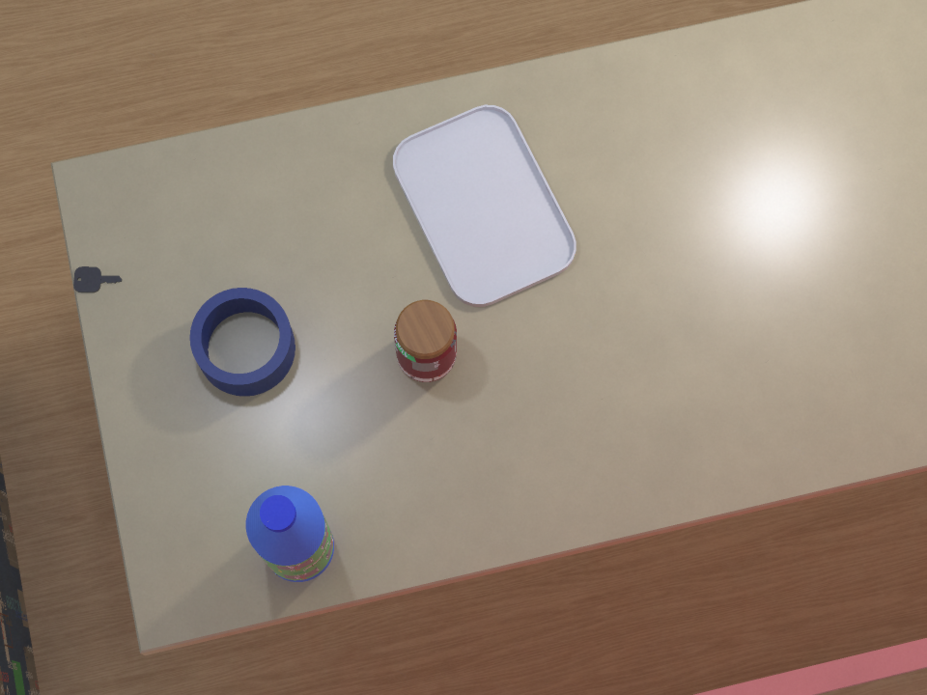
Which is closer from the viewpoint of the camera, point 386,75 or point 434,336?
point 434,336

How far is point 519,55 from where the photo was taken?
244.2 centimetres

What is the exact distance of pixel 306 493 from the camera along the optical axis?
143.5 cm

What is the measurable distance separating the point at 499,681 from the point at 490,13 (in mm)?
994

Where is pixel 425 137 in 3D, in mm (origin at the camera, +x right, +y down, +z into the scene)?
(-39, -217, 1677)

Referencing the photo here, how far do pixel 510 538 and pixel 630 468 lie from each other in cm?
13.6

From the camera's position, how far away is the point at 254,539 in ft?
4.650

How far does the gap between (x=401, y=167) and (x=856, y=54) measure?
0.496 m

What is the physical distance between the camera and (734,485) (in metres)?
1.587

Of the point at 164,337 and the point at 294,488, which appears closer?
the point at 294,488

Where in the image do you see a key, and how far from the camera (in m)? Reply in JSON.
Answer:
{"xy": [92, 279], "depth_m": 1.634}

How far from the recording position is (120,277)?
1635 millimetres

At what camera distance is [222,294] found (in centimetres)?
158.3

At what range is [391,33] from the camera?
2450 millimetres

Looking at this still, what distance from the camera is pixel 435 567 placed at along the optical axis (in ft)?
5.131

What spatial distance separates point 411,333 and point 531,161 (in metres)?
0.261

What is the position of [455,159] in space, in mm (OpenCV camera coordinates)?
(-8, -193, 1670)
